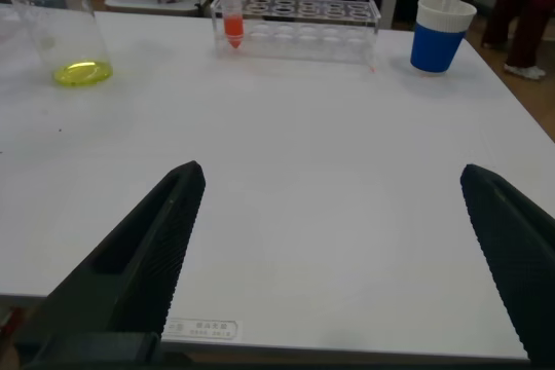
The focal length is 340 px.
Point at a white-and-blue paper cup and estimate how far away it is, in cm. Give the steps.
Location: (441, 26)
Opposite edges: (414, 33), (462, 39)
Size in pixels = sqrt((462 - 414)**2 + (39 - 33)**2) = 48 px
Actual size ~ 6.5 cm
Distance = focal length * actual size / size in pixels = 340 * 6.5 / 48 = 46.0 cm
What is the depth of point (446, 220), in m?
0.296
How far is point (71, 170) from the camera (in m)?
0.314
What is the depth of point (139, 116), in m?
0.384
